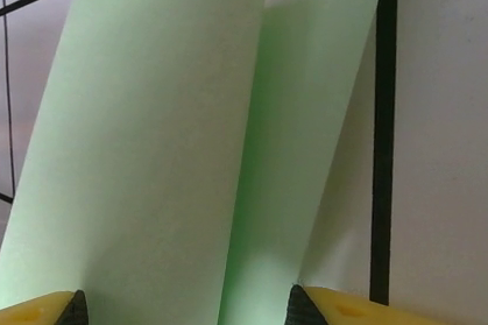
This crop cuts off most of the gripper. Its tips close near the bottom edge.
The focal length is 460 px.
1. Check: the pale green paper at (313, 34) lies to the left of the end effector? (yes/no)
No
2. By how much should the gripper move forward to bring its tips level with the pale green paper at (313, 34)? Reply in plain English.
1.1 inches ahead.
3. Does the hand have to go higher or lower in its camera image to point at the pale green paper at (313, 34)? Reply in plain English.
Direction: up.
